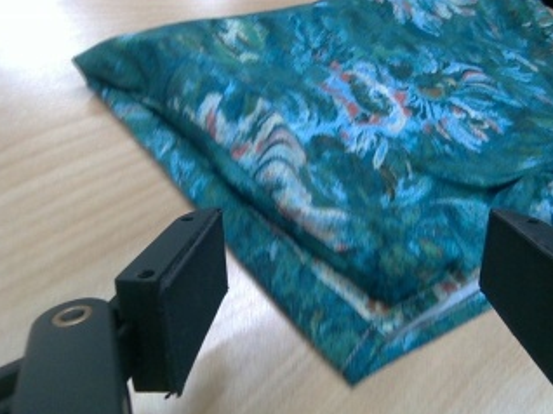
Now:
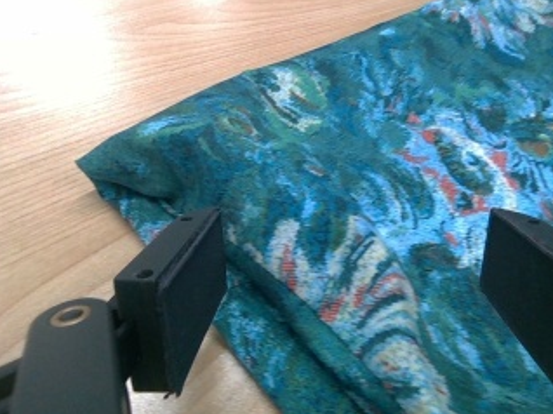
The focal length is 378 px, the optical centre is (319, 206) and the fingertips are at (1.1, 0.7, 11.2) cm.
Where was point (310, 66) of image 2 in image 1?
[254, 20]
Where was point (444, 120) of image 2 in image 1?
[360, 69]
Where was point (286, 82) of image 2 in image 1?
[233, 28]
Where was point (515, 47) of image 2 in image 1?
[432, 27]
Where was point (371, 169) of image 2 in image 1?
[292, 90]
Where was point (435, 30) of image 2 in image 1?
[362, 7]
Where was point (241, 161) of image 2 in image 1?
[186, 58]
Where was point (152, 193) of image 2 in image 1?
[125, 85]
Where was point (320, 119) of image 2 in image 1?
[258, 56]
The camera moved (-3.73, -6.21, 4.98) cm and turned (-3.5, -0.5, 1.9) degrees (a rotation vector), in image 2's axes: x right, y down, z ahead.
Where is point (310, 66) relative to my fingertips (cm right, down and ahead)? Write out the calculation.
Same point in image 1: (254, 20)
Lens distortion: small
With the camera's turn undone = (254, 20) rotated by (3.5, 0.5, -1.9) degrees = (249, -7)
Disparity in y = -7 − 66 = -73 px
Pixels from centre = -7 − 206 = -213 px
Depth = (focal length × move down − pixels from centre × move ahead) ÷ disparity = (378 × (-6.21) − (-213) × 4.98) ÷ (-73) = (-2347.38 − (-1060.74)) ÷ (-73) = -1286.64 ÷ (-73) = 17.6 cm
Right of the camera = (x − centre x) × depth ÷ focal length = (310 − 319) × 17.6 ÷ 378 = -0.4 cm
Down from the camera = (y − centre y) × depth ÷ focal length = (66 − 206) × 17.6 ÷ 378 = -6.5 cm
From the fingertips = (right, down, depth) − fingertips = (-0.4, -6.5, 17.6) − (1.1, 0.7, 11.2) = (-1.5, -7.2, 6.4) cm
Between the fingers? no
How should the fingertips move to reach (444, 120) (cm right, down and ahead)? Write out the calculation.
Same point in image 1: (360, 69)
Lens distortion: small
With the camera's turn undone = (360, 69) rotated by (3.5, 0.5, -1.9) degrees = (359, 41)
Disparity in x = 359 − 444 = -85 px
Pixels from centre = 359 − 319 = 40 px
Depth = (focal length × move right − pixels from centre × move ahead) ÷ disparity = (378 × (-3.73) − 40 × 4.98) ÷ (-85) = (-1409.94 − 199.2) ÷ (-85) = -1609.14 ÷ (-85) = 18.9 cm
Right of the camera = (x − centre x) × depth ÷ focal length = (444 − 319) × 18.9 ÷ 378 = 6.2 cm
Down from the camera = (y − centre y) × depth ÷ focal length = (120 − 206) × 18.9 ÷ 378 = -4.3 cm
From the fingertips = (right, down, depth) − fingertips = (6.2, -4.3, 18.9) − (1.1, 0.7, 11.2) = (5.1, -5.0, 7.7) cm
Between the fingers? no
